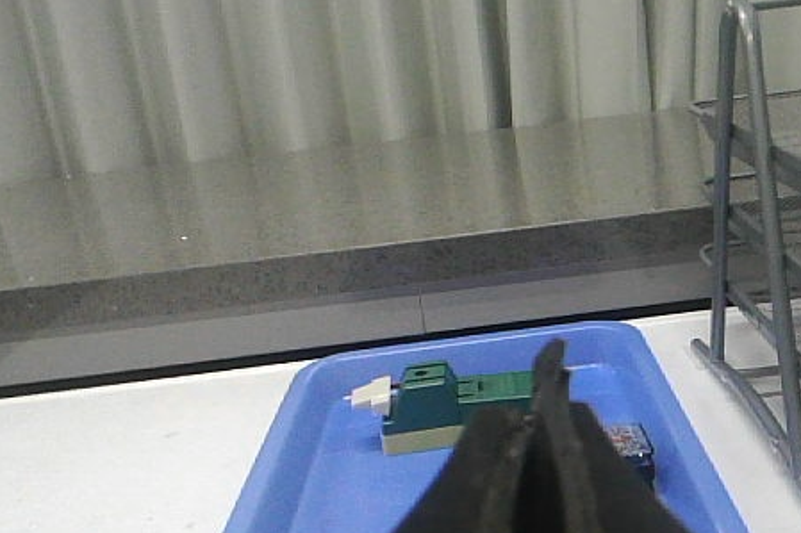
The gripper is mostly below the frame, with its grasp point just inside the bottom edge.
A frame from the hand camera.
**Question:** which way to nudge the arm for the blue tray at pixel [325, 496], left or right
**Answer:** Going by the photo, left.

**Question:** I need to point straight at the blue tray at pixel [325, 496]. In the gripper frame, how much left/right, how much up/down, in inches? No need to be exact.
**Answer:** Move 4 in to the left and 9 in down.

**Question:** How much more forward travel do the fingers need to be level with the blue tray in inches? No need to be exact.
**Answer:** The blue tray is 14 in ahead.

